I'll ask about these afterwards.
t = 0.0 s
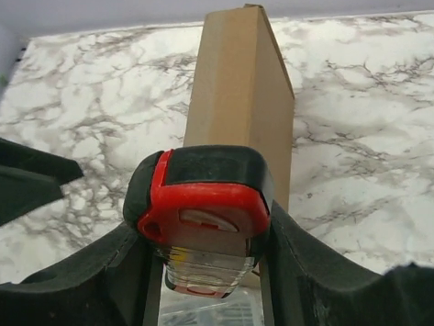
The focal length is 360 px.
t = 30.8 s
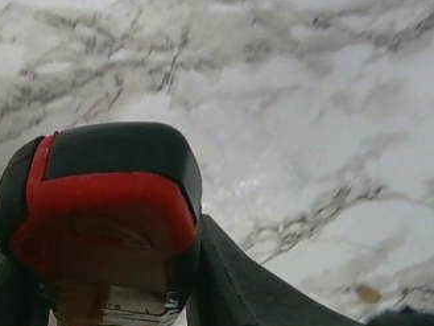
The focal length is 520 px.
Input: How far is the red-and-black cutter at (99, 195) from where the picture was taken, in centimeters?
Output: 7.4 centimeters.
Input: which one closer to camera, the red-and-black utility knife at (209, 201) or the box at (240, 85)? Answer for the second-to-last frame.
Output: The red-and-black utility knife.
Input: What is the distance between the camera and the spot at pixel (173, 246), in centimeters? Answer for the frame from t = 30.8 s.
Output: 8.7 centimeters.
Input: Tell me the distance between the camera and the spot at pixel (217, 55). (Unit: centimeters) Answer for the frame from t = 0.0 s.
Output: 35.3 centimeters.
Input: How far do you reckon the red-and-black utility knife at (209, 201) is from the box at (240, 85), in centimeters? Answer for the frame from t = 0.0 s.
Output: 25.9 centimeters.
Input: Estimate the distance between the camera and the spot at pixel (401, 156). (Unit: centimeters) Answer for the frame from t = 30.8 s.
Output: 31.1 centimeters.
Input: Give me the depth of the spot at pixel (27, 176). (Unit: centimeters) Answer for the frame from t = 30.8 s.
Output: 7.8 centimeters.
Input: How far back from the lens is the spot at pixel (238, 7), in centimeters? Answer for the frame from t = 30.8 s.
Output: 27.5 centimeters.
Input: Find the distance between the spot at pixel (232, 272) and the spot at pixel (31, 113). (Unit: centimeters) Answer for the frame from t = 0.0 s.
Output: 69.0 centimeters.
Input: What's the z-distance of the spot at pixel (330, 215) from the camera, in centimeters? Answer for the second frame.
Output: 30.8 centimeters.
